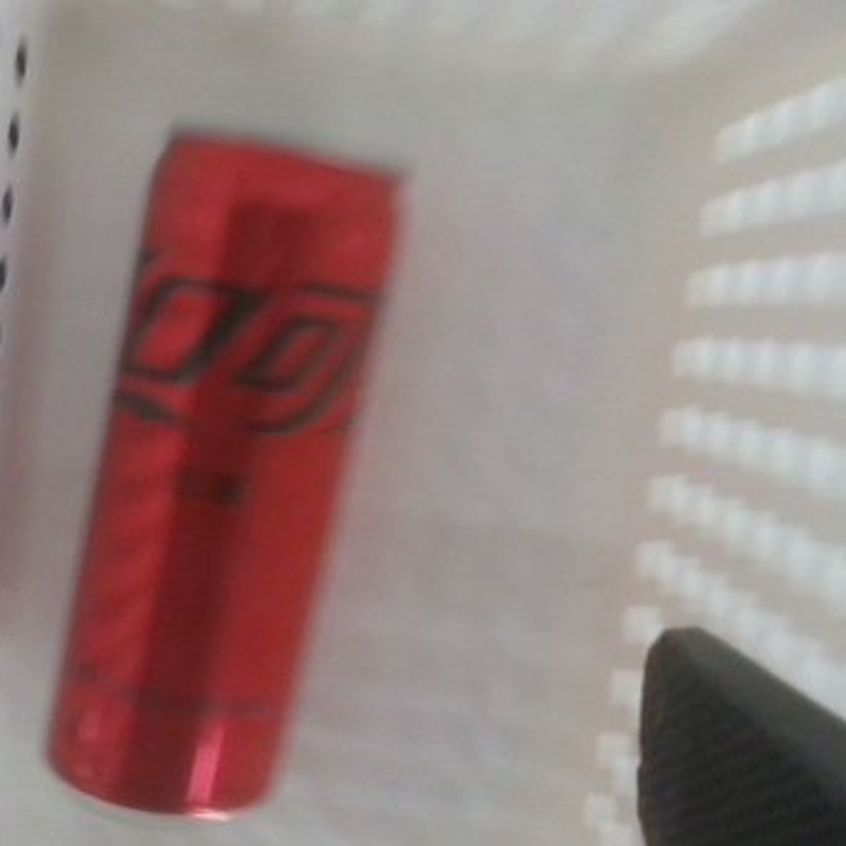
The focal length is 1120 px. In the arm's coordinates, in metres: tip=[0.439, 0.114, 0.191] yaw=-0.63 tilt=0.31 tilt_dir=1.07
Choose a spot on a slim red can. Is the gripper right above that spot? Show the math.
Slim red can: pixel (228, 471)
Going straight down, the gripper lands at: (326, 537)
Error right in the picture ~ -0.018 m
Error up in the picture ~ 0.021 m
Picture right, in the arm's axes = (cos(yaw), sin(yaw)) = (cos(-0.63), sin(-0.63)) = (0.808, -0.589)
Picture up, in the arm's axes = (-sin(yaw), cos(yaw)) = (0.589, 0.808)
Move = error right * picture right + error up * picture up = -0.018 * (0.808, -0.589) + 0.021 * (0.589, 0.808) = (-0.002, 0.028) m
New position = tip + move = (0.439, 0.114) + (-0.002, 0.028) = (0.437, 0.142) m
Length of the move = sqrt((-0.002)**2 + 0.028**2) = 0.028 m
Lined up (within 0.02 m)? 0.028 >= 0.02, so no
